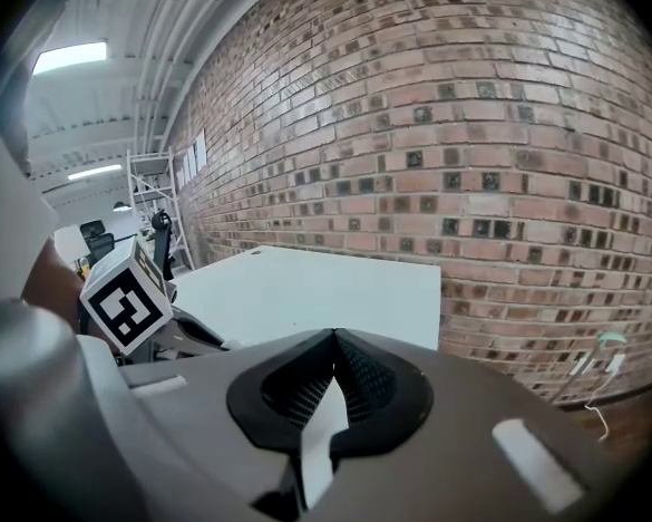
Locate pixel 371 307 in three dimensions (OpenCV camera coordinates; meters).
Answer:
(0.085, 0.088, 0.305)

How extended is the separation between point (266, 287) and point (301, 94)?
680 millimetres

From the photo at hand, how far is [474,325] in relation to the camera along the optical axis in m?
0.409

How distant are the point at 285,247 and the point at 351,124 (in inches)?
22.27

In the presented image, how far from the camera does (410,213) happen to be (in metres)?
0.423

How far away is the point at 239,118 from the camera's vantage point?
2.187ft

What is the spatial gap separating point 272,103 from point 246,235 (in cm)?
71.0

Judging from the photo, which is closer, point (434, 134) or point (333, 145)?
point (434, 134)

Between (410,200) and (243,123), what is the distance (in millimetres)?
894

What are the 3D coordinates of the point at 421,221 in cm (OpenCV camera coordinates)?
(26.4, -10.6, 41.3)

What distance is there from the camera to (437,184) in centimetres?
35.5

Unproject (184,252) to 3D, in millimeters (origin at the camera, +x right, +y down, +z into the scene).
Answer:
(-2172, -92, 2165)

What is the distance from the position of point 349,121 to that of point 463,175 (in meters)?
0.362

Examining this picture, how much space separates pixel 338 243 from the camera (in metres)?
0.598

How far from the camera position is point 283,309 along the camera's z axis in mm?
332

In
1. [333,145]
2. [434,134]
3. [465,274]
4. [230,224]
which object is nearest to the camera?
[434,134]

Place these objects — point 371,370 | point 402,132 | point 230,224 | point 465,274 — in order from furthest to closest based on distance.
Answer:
point 230,224 > point 465,274 > point 402,132 > point 371,370

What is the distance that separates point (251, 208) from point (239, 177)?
0.197 metres

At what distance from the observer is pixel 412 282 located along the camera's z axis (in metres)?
0.360

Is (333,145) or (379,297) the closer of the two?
(379,297)

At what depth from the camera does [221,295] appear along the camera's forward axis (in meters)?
0.407

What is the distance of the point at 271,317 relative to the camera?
0.311 metres

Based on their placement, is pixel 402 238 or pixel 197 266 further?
pixel 197 266
